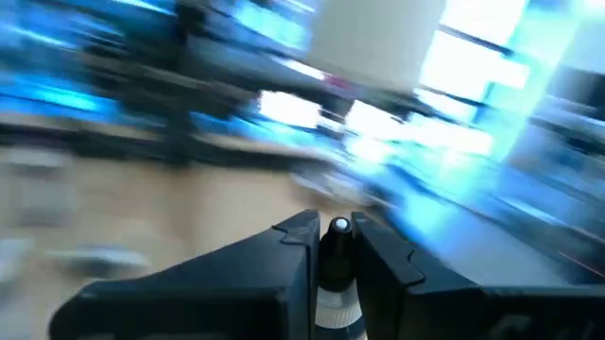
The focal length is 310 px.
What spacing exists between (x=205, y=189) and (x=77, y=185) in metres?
0.182

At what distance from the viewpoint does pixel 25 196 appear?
396 mm

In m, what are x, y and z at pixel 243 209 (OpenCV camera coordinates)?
(-0.106, 0.063, 0.505)

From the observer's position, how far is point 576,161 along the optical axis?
253.6cm

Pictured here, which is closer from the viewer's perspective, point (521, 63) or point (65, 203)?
point (65, 203)

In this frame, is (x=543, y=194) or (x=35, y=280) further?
(x=543, y=194)

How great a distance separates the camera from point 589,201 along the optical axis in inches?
94.29

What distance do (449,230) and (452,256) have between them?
0.356 m

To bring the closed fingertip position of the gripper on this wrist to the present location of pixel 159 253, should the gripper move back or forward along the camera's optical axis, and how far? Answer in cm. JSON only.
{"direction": "forward", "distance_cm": 26.1}

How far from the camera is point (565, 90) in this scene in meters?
2.424

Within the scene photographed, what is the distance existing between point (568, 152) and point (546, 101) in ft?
1.558

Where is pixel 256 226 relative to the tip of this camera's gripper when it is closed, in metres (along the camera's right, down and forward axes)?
(-0.089, 0.067, 0.365)

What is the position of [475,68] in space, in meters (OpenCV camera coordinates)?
(1.314, -0.805, 2.400)

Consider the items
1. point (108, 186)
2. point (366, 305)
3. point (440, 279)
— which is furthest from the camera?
point (108, 186)

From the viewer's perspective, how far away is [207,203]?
49.2cm

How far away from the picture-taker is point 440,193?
9.364 ft

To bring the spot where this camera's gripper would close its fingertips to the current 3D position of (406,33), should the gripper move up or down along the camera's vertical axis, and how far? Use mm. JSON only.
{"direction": "up", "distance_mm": 204}

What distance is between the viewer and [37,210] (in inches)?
15.01

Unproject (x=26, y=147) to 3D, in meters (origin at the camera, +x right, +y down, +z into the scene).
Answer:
(-0.464, -0.038, 0.501)

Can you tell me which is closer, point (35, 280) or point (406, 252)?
point (406, 252)

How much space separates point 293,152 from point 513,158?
105.89 inches

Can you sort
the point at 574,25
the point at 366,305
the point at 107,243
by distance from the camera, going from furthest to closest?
the point at 574,25 > the point at 107,243 > the point at 366,305

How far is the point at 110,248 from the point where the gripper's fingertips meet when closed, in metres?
0.353

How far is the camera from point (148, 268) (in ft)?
1.135

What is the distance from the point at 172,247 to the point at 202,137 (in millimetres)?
354

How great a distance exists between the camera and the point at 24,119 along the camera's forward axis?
0.533 metres

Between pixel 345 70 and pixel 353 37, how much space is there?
0.143ft
